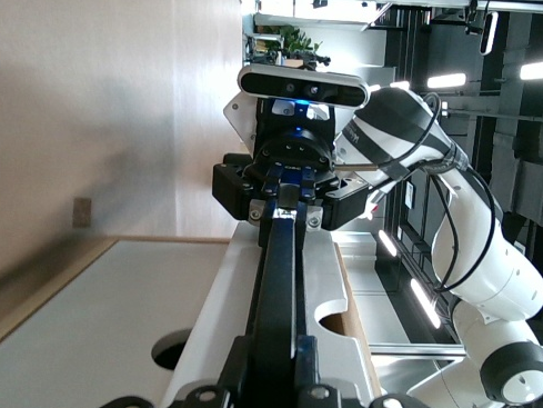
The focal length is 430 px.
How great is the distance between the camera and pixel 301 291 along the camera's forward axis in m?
0.225

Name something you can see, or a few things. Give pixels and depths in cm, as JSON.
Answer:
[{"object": "bar", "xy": [277, 294], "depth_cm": 17.1}]

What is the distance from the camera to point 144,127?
0.490 meters

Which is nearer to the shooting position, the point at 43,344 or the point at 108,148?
the point at 43,344

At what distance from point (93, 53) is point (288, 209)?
0.219 metres

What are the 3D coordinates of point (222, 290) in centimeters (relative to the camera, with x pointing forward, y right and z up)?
(23.7, -2.6, -4.7)

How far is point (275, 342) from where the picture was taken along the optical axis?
0.144 meters

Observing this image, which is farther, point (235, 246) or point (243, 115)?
point (243, 115)

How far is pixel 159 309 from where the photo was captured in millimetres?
273

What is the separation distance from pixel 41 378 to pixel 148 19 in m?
0.397

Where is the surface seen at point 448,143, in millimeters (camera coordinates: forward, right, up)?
(542, 229, 78)

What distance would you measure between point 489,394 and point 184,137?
0.616 metres

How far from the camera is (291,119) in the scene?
1.111ft

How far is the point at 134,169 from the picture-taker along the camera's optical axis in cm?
46.6

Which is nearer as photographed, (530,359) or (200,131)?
(530,359)

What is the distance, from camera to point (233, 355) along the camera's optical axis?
0.147 metres

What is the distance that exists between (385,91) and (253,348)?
440 mm

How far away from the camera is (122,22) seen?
0.415 m
